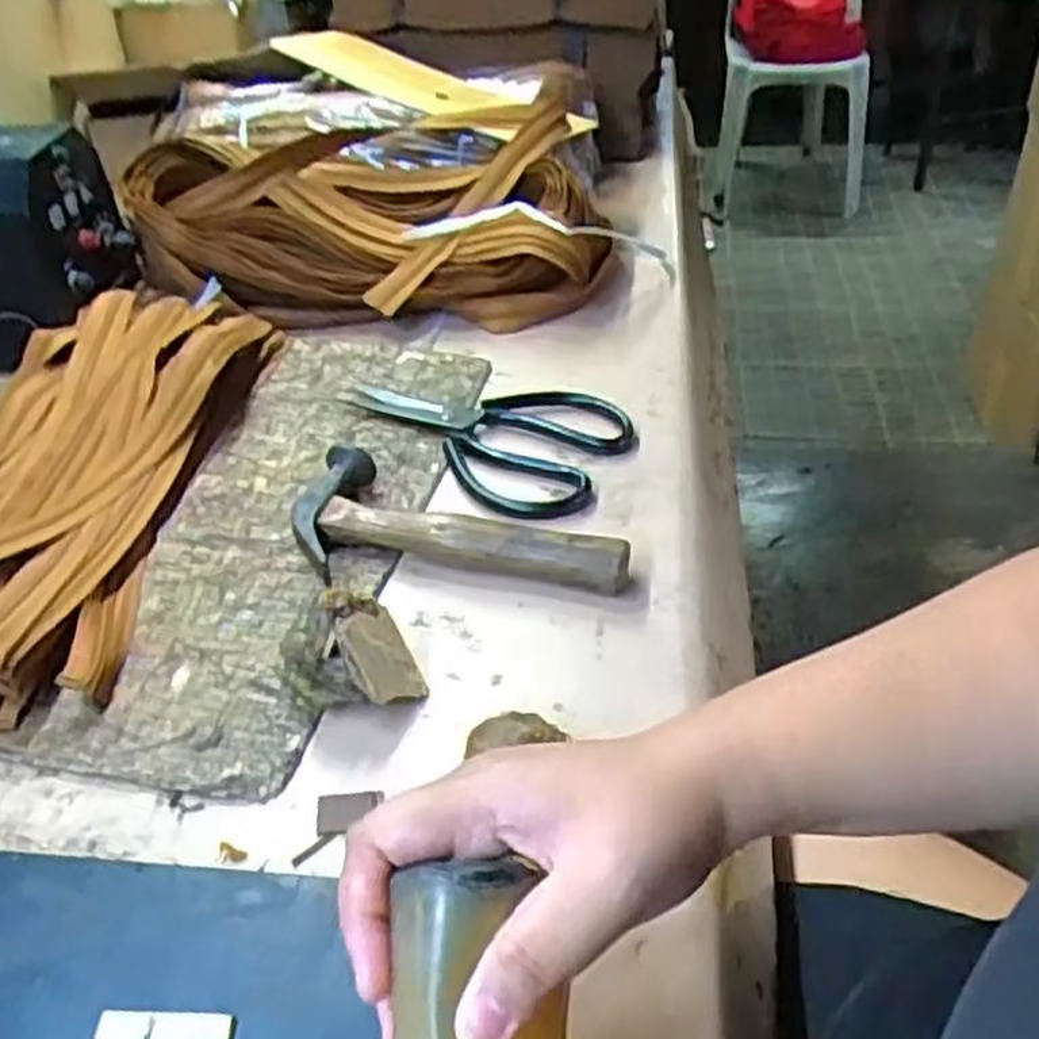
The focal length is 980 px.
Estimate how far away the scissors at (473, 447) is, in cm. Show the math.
Opposite edges: (353, 406), (624, 411)
True size parallel to the image plane ≈ 18.5 cm
Size in pixels = √((624 - 353)² + (411 - 406)²) = 271 px
Depth = focal length · true size / size in pixels = 980 · 18.5 / 271 = 66.9 cm
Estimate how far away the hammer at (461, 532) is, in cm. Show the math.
Opposite edges: (294, 534), (630, 545)
True size parallel to the image plane ≈ 19.6 cm
Size in pixels = √((630 - 294)² + (545 - 534)²) = 336 px
Depth = focal length · true size / size in pixels = 980 · 19.6 / 336 = 57.2 cm
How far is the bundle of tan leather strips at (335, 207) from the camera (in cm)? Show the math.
Opposite edges: (147, 272), (607, 221)
True size parallel to the image plane ≈ 38.1 cm
Size in pixels = √((607 - 147)² + (272 - 221)²) = 463 px
Depth = focal length · true size / size in pixels = 980 · 38.1 / 463 = 80.6 cm
